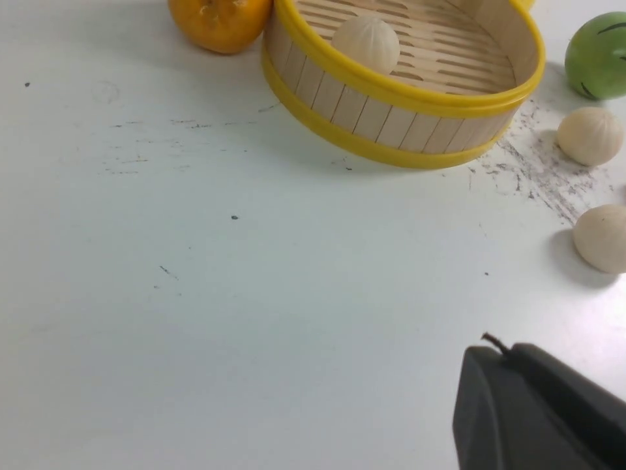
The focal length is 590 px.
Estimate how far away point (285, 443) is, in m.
0.306
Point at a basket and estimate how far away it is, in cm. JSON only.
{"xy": [420, 118], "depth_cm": 41.2}
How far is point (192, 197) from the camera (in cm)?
39.0
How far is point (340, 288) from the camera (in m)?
0.371
